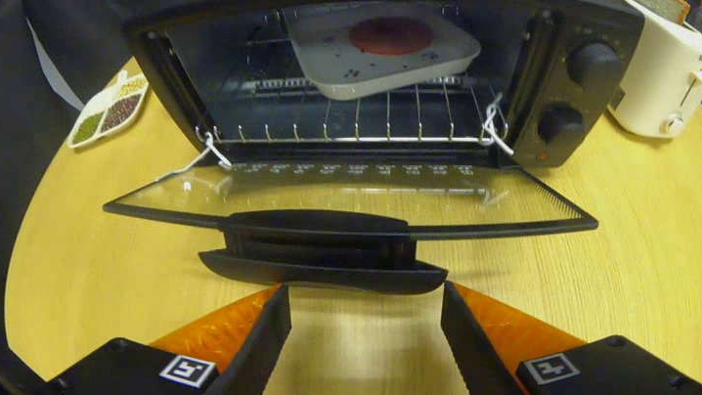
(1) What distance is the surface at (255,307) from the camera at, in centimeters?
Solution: 12.9 cm, roughly.
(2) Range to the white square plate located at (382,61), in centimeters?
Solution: About 23.1 cm from the camera.
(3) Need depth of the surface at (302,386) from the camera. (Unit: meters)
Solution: About 0.167 m from the camera.
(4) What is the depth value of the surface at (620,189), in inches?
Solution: The surface at (620,189) sits about 8.3 in away.
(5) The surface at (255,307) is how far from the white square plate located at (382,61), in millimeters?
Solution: 220 mm or so.
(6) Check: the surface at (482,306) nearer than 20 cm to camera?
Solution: Yes
